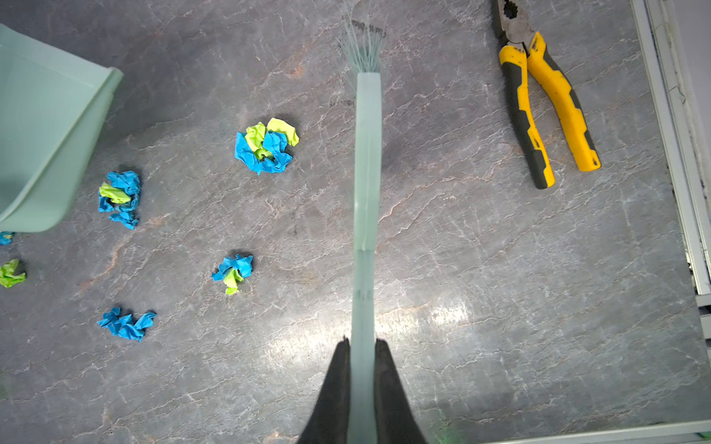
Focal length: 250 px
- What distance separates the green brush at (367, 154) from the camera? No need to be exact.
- 91 mm.
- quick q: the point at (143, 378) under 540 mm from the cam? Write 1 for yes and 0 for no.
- 1
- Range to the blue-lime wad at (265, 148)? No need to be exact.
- 262 mm.
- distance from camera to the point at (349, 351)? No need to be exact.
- 84 mm.
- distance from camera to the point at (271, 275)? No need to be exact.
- 283 mm.
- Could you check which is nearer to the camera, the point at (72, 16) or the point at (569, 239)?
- The point at (569, 239).
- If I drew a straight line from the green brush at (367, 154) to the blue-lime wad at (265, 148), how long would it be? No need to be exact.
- 204 mm.
